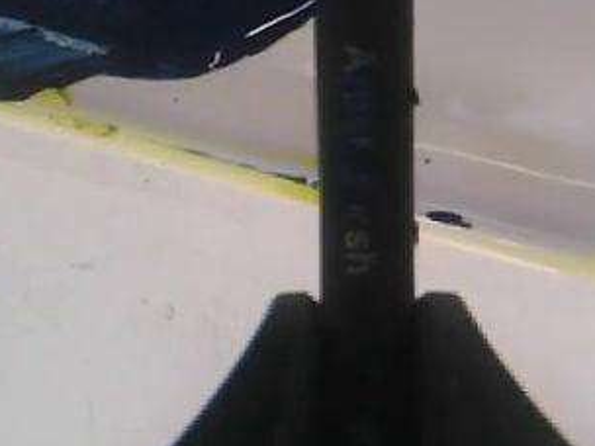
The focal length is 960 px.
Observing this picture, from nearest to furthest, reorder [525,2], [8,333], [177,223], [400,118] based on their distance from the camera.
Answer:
[400,118] < [525,2] < [177,223] < [8,333]

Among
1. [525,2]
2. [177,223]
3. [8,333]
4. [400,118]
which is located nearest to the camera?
[400,118]

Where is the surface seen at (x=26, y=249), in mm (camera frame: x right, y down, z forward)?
(-55, 5, 203)

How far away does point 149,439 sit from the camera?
214mm

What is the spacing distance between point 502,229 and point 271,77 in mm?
49

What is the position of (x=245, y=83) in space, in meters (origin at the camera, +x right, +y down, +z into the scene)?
(-0.010, -0.025, 0.174)

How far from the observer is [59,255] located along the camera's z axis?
0.661ft

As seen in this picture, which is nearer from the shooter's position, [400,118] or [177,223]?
[400,118]

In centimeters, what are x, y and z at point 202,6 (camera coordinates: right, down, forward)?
(-1.7, -3.8, 16.9)

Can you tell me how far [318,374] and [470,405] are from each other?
21mm

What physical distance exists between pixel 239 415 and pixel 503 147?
9.1cm

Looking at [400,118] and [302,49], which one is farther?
[302,49]

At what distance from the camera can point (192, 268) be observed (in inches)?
7.69

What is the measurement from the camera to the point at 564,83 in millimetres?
160

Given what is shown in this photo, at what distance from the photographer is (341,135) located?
10.6cm

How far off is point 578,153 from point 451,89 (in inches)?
0.97

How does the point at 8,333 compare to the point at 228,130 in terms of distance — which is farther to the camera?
the point at 8,333

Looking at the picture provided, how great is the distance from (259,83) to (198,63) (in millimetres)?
12

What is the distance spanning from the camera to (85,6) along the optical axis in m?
0.175

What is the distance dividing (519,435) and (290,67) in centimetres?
10.0

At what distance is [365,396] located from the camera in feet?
0.346

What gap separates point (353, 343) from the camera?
106mm

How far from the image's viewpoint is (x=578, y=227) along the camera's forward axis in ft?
0.535
